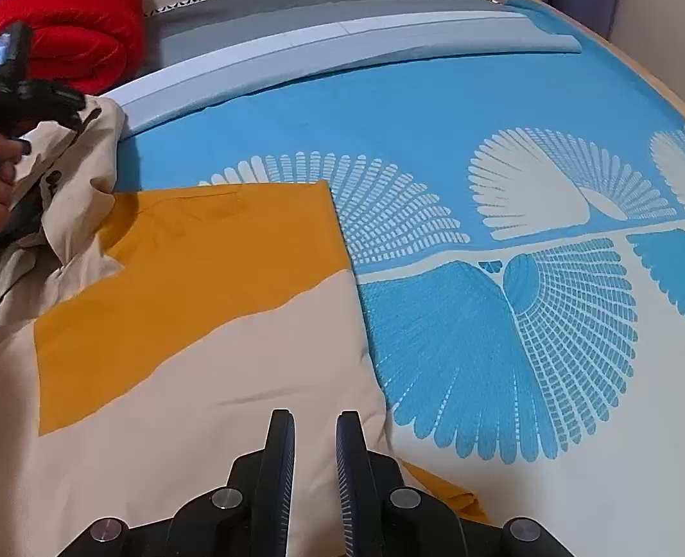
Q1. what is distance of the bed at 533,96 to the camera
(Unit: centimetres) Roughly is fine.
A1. 46 centimetres.

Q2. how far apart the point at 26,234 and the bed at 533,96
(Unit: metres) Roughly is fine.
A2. 0.63 metres.

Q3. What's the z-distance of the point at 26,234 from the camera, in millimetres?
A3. 298 millimetres.

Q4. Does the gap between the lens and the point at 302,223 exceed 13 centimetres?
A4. Yes.

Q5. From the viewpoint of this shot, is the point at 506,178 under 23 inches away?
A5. Yes.

